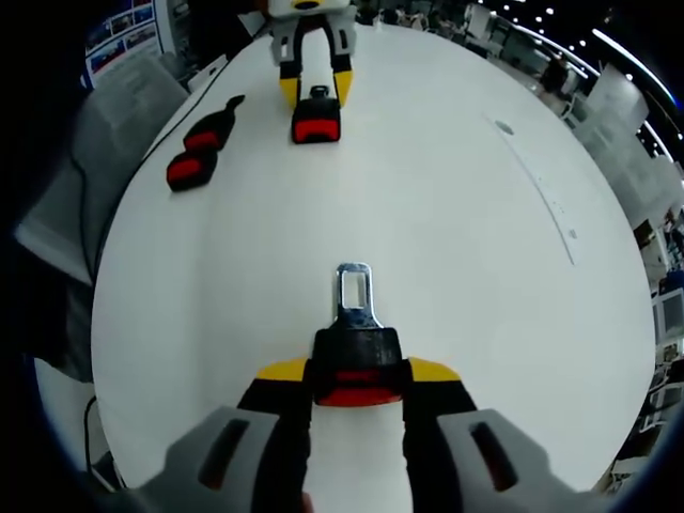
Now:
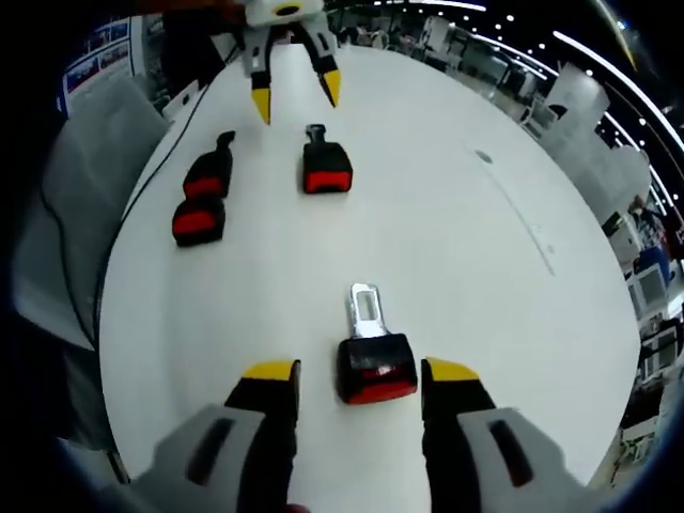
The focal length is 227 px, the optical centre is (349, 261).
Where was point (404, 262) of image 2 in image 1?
[385, 213]
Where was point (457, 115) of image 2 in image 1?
[484, 91]
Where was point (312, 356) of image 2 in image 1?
[261, 298]
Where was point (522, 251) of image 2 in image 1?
[538, 228]
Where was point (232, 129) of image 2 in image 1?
[242, 94]
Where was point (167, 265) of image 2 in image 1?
[160, 209]
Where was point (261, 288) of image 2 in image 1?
[231, 227]
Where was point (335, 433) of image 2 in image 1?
hidden
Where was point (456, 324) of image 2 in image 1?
[439, 292]
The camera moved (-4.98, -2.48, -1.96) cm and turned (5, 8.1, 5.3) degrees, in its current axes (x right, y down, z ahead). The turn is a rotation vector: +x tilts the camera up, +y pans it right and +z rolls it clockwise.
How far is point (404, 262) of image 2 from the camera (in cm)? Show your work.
Same point in image 1: (385, 213)
Lens distortion: small
Corrected for the turn = (385, 213) rotated by (-5, -8.1, -5.3) degrees = (349, 232)
Parallax in x = 349 - 404 = -55 px
Pixels from centre = 349 - 349 = 0 px
Depth = (focal length * move right - pixels from centre * move ahead) / parallax = (227 * (-4.98) - 0 * (-1.96)) / (-55) = (-1130.46 - 0) / (-55) = -1130.46 / (-55) = 20.6 cm
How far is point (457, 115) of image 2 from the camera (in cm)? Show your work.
Same point in image 1: (484, 91)
Lens distortion: too large to triangulate
Depth by eye ~ 45.3 cm
